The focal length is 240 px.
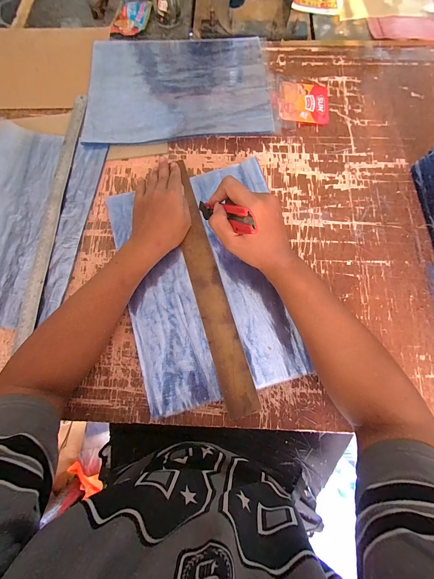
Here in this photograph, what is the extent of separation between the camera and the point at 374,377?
0.287 m

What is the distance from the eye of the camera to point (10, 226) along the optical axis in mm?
429

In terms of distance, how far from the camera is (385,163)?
17.90 inches

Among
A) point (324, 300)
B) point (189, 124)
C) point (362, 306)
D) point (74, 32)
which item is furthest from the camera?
point (74, 32)

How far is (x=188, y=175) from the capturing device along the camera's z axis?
44.9 centimetres

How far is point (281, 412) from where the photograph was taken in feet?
1.188

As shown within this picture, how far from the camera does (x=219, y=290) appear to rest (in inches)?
15.31

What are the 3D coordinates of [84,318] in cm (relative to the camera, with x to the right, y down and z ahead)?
(-18.0, 3.9, 33.1)

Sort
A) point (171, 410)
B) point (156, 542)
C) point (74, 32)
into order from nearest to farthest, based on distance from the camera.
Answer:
1. point (156, 542)
2. point (171, 410)
3. point (74, 32)

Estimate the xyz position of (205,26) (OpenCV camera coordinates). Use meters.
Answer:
(-0.025, -0.590, 0.547)

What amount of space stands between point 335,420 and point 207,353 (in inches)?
8.36

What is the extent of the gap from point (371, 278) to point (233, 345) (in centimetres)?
25.3

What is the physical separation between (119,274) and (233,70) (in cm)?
49.0

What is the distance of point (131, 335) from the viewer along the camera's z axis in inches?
15.35

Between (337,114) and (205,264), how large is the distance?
0.412 m

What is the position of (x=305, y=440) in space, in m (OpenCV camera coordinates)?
(0.189, 0.323, 0.522)

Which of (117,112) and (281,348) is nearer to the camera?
(281,348)

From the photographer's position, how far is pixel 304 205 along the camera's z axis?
0.436m

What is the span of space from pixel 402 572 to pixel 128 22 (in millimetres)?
1003

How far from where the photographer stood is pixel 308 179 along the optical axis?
1.477ft

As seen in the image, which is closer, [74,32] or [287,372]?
[287,372]

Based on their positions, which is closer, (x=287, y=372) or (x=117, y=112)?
(x=287, y=372)

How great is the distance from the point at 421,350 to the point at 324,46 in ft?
2.152
